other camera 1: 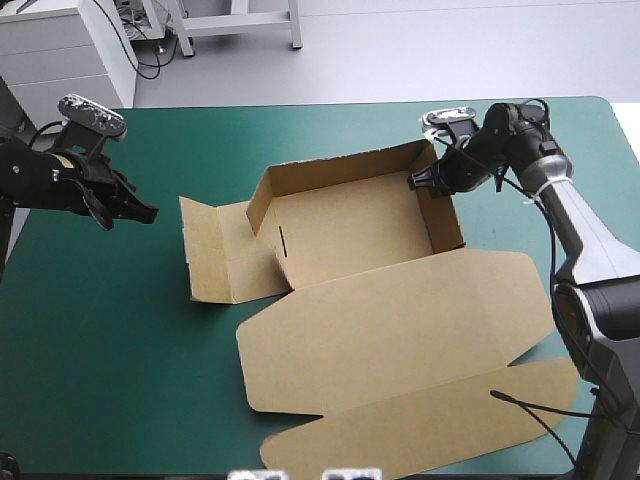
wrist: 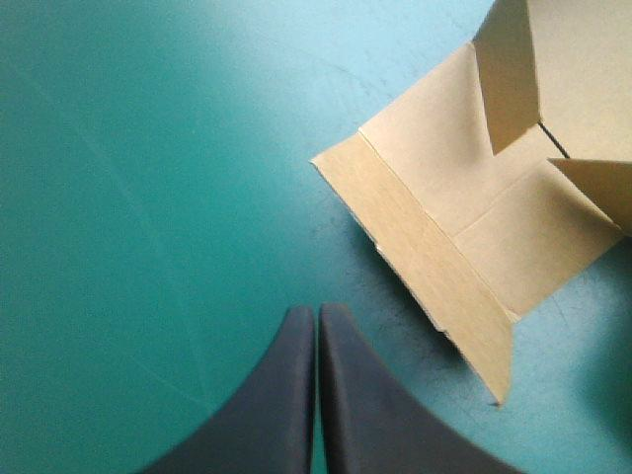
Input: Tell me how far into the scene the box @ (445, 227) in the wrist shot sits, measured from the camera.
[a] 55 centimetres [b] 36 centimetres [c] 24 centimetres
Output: [b]
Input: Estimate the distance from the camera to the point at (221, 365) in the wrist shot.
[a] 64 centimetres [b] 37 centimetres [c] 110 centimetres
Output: [b]
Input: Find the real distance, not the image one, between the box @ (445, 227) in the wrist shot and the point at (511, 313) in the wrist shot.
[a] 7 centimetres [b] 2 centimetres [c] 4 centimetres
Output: [a]
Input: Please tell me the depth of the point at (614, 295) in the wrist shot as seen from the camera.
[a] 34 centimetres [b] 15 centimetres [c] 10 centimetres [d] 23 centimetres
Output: [a]
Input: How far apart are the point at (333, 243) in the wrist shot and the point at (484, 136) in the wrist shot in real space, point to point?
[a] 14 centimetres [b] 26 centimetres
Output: [a]
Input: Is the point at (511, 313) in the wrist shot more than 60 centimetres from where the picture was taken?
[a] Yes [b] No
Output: [b]
